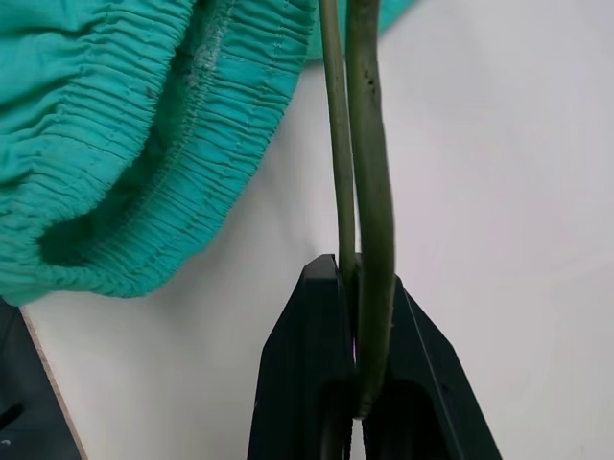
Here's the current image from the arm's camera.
| the spot at (x=285, y=342)/the spot at (x=199, y=123) farther from lens | the spot at (x=199, y=123) |
| measured distance the spot at (x=372, y=142) to the spot at (x=284, y=13) | 63mm |
| distance camera to the spot at (x=284, y=13) | 98mm |
| camera-to-spot at (x=372, y=142) distance | 55mm |
| 3D dist the spot at (x=297, y=313) to the spot at (x=82, y=121) | 64mm |
| the spot at (x=64, y=192) depth estimate | 80mm |
| Euclidean distance the spot at (x=285, y=342) to the spot at (x=199, y=123) | 64mm |
